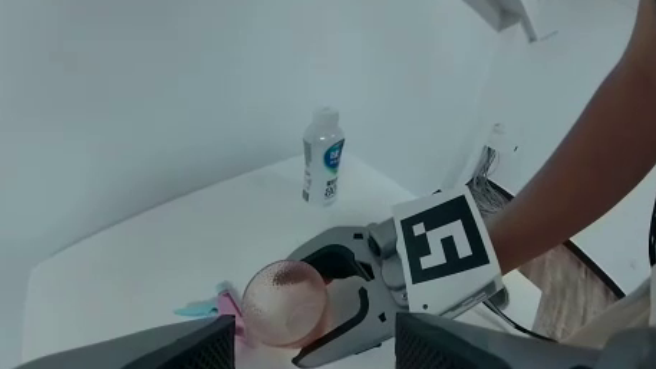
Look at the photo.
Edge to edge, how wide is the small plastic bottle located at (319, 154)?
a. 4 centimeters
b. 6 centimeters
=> b. 6 centimeters
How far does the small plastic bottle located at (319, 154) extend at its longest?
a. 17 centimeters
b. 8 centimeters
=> a. 17 centimeters
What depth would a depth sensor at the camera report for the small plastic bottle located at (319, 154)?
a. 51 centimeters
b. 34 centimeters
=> b. 34 centimeters
